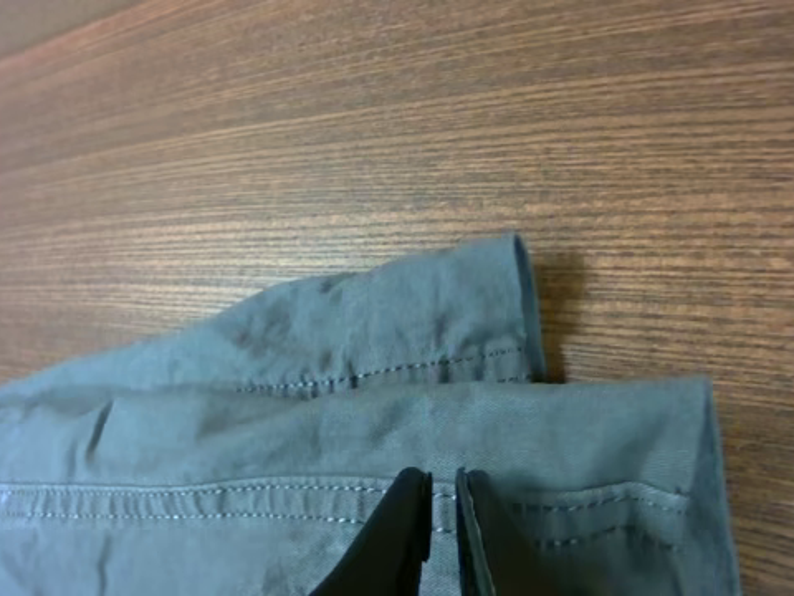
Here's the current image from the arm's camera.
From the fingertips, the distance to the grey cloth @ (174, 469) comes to thirteen centimetres.
